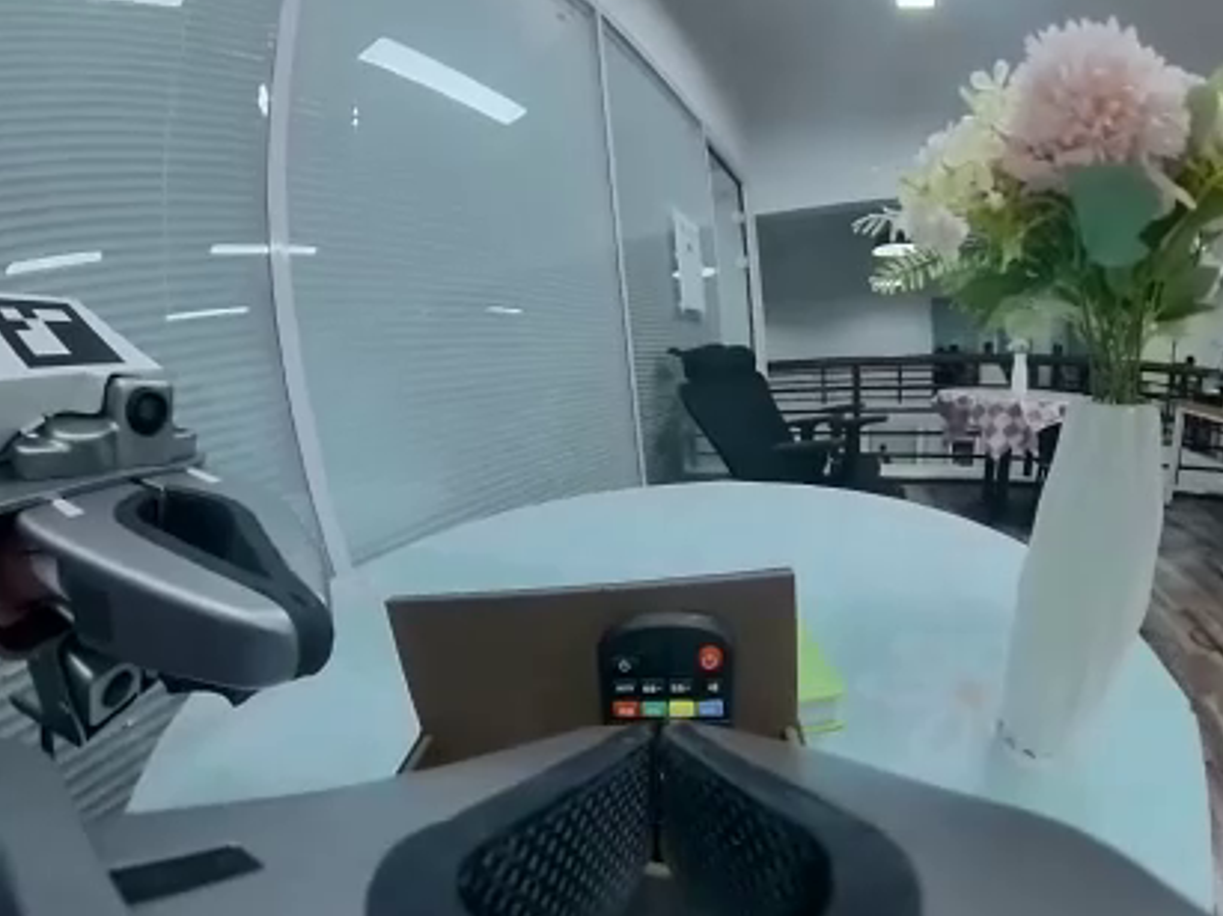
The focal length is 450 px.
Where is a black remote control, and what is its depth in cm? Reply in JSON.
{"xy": [665, 667], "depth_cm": 14.2}
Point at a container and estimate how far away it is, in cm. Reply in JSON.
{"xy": [593, 667], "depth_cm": 15.8}
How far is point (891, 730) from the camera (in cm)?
26.1
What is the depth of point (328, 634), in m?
0.11
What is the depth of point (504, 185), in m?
0.93
